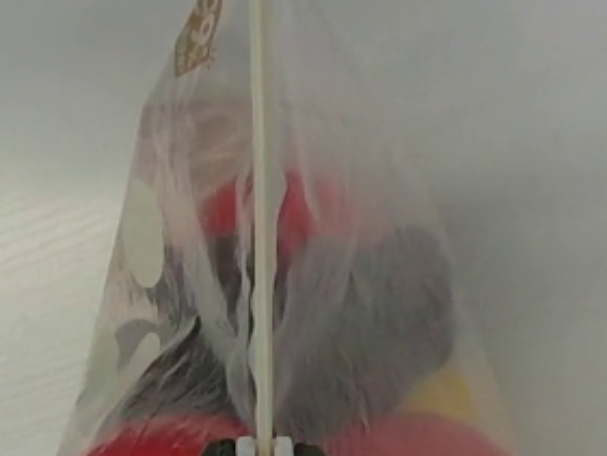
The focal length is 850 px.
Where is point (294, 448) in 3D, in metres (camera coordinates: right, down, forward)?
(-0.001, 0.036, 0.134)

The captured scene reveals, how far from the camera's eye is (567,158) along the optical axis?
396 mm

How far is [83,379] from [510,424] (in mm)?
190

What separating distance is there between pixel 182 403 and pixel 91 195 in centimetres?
20.5

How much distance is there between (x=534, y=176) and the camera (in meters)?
0.394

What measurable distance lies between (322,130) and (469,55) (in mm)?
80

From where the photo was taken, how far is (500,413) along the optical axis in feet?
1.209

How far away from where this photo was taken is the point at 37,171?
386 mm

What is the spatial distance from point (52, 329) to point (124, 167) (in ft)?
0.262

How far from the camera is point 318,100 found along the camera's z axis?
38.7cm

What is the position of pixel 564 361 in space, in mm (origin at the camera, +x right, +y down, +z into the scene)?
(116, 60, 376)

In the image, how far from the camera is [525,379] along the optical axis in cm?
37.4

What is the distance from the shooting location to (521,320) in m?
0.379

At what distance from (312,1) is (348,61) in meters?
0.033

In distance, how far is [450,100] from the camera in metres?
0.400

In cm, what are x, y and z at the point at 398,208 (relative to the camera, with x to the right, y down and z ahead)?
(4.2, -0.7, 38.0)

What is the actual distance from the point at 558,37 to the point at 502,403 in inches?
6.71

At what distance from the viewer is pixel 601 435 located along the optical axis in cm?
36.9
